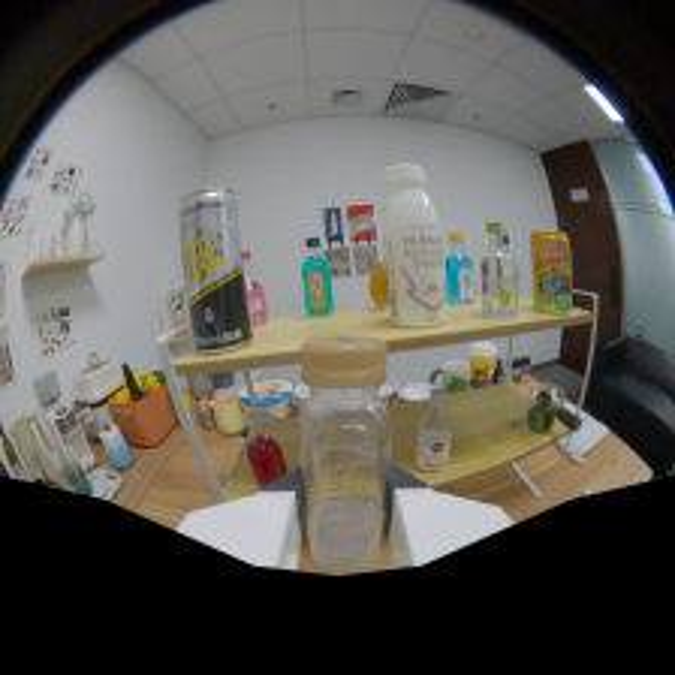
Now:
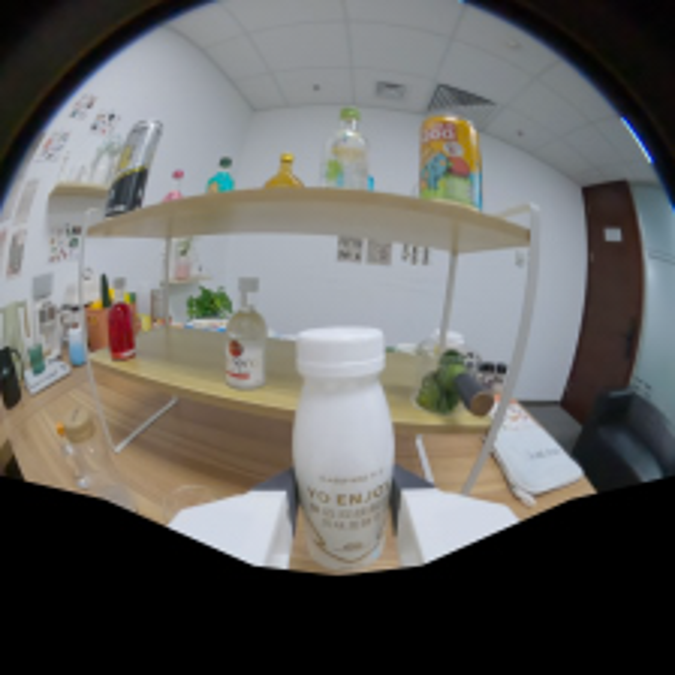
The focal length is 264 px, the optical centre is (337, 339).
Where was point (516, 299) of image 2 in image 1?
hidden
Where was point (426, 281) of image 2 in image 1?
hidden
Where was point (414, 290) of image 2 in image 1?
hidden
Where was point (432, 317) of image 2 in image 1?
hidden
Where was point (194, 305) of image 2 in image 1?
hidden
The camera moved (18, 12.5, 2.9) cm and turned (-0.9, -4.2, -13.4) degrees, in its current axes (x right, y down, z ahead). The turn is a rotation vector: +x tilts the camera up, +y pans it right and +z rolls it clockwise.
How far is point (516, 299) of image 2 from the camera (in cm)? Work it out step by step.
In image 1: hidden, so can't triangulate
Estimated depth ≈ 190.7 cm
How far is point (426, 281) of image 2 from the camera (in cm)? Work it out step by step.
In image 1: hidden, so can't triangulate
Estimated depth ≈ 194.4 cm
